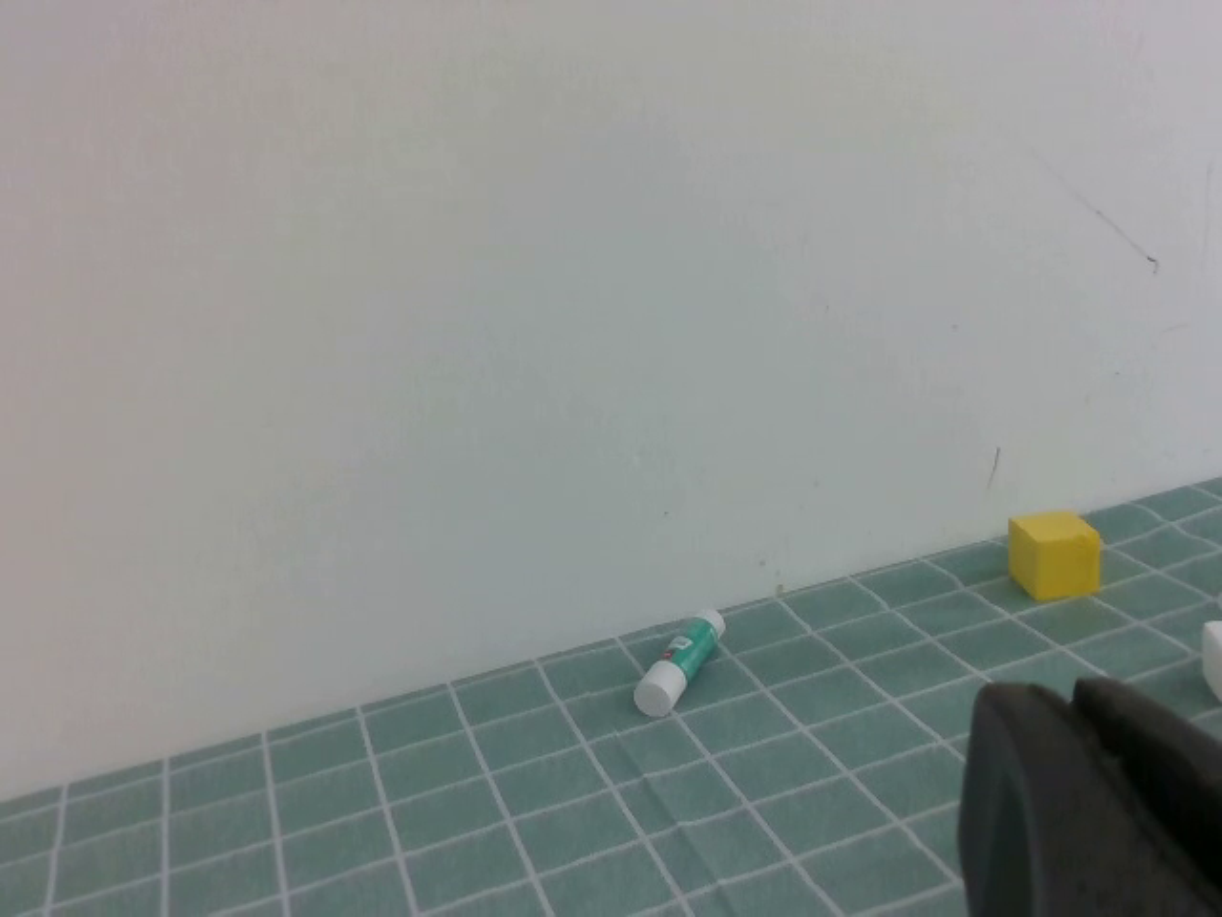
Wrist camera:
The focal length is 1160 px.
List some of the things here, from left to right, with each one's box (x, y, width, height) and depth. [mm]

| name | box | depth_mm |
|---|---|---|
| green and white tube | [634, 611, 92, 105] | 583 |
| yellow cube | [1008, 512, 94, 88] | 641 |

